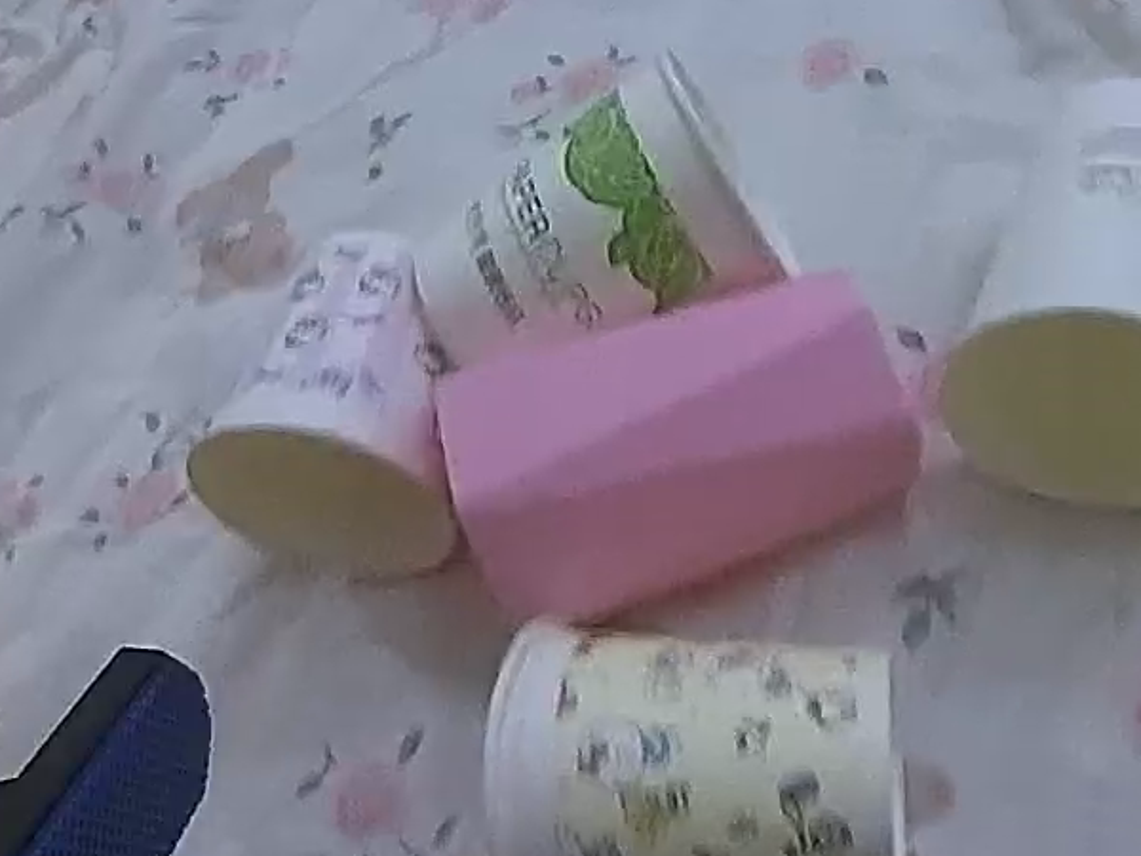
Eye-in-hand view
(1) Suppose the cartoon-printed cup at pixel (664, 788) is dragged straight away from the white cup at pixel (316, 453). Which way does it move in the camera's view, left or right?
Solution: right
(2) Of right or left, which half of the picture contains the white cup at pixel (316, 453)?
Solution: left
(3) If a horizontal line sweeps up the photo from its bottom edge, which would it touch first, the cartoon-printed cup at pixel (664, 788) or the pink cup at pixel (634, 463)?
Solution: the cartoon-printed cup
